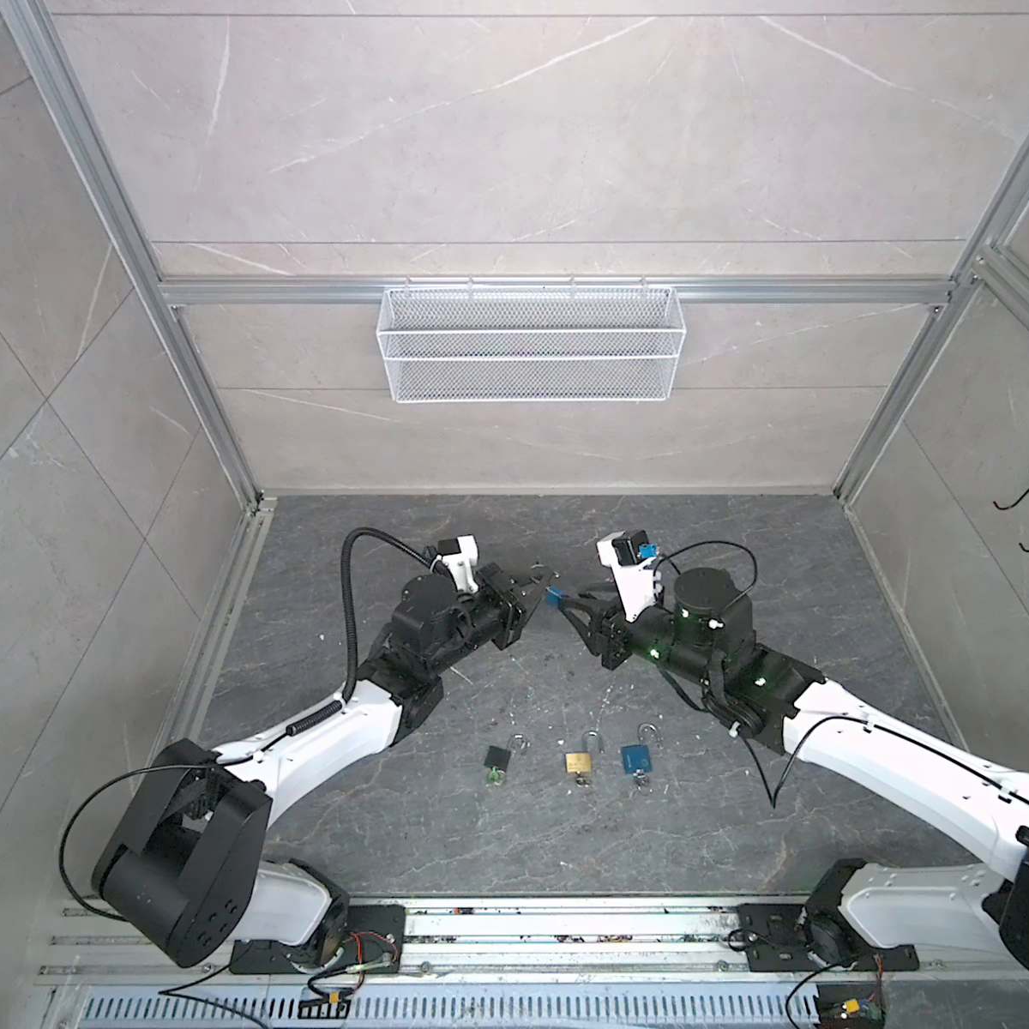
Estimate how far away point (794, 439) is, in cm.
117.9
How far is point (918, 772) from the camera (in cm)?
47.5
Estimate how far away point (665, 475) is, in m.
1.24
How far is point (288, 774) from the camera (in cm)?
48.1
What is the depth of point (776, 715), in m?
0.55
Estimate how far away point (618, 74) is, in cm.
73.9
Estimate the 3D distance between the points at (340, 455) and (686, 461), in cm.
66.9
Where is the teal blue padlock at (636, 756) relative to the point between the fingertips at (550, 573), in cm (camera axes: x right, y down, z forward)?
12.7, 26.4, 9.3
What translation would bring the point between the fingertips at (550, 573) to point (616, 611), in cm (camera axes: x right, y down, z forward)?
6.7, 3.8, -10.9
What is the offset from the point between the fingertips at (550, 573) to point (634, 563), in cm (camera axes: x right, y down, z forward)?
8.1, -1.6, -14.7
